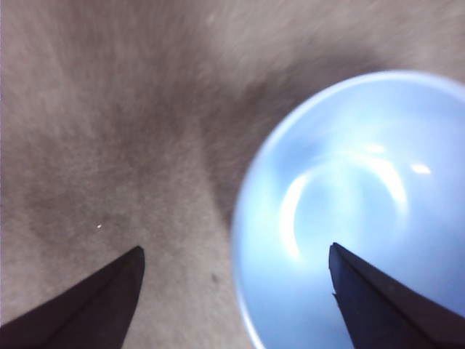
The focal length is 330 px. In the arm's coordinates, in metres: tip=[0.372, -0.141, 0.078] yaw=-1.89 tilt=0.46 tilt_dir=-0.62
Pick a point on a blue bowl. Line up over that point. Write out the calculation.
Blue bowl: at (356, 211)
Spot straight below the gripper: (239, 253)
Gap right in the image: about 0.068 m
Gap up in the image: about 0.014 m
Image right, in the arm's axes = (cos(yaw), sin(yaw)) = (cos(-1.89), sin(-1.89)) = (-0.314, -0.949)
Image up, in the arm's axes = (-sin(yaw), cos(yaw)) = (0.949, -0.314)
Move = gap right * image right + gap up * image up = 0.068 * (-0.314, -0.949) + 0.014 * (0.949, -0.314) = (-0.008, -0.069) m
Target = tip + move = (0.372, -0.141) + (-0.008, -0.069) = (0.364, -0.210) m
Distance to move = sqrt((-0.008)^2 + (-0.069)^2) = 0.069 m
Lined up before moving (within 0.02 m)? 0.069 >= 0.02, so no
